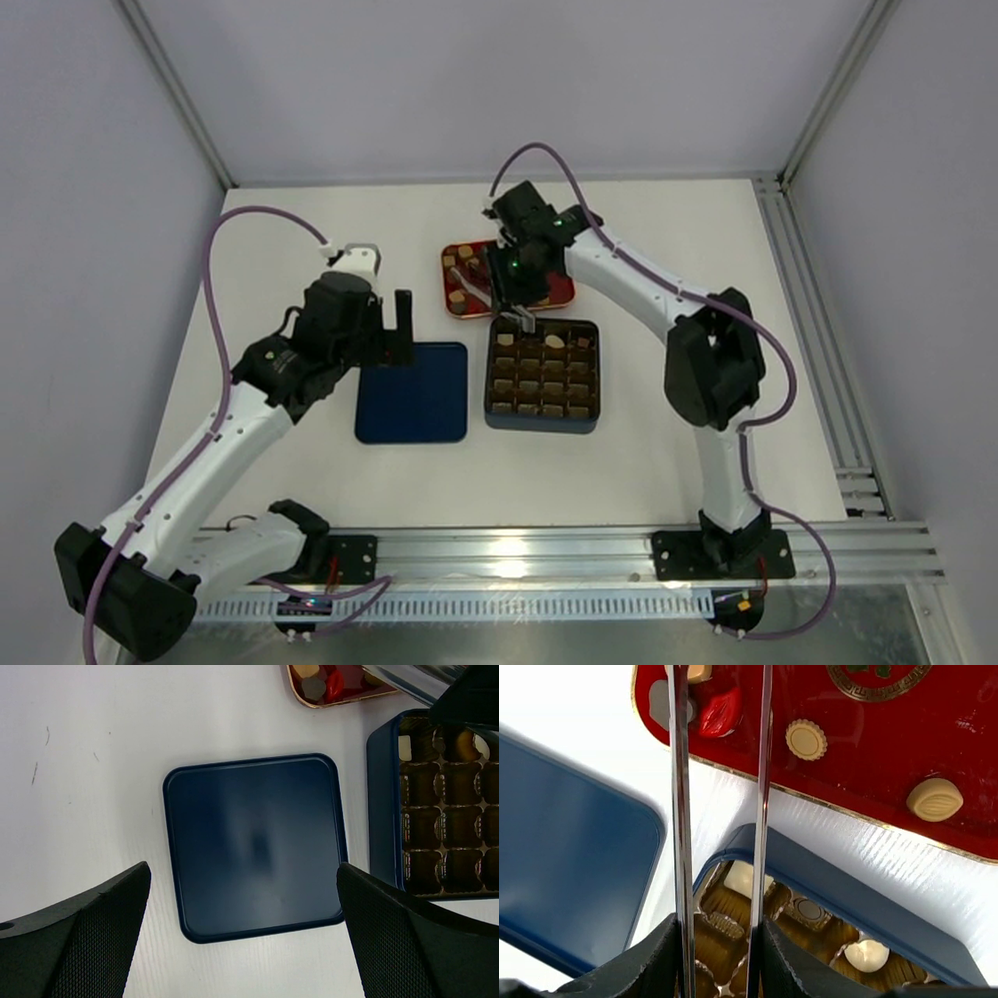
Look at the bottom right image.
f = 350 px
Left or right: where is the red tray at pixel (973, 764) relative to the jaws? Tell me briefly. Right, no doubt.
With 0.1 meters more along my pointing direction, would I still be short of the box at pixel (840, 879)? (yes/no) No.
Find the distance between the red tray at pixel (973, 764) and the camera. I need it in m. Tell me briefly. Estimated at 0.181 meters.
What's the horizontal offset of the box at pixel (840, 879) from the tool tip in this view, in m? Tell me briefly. 0.071 meters to the right.
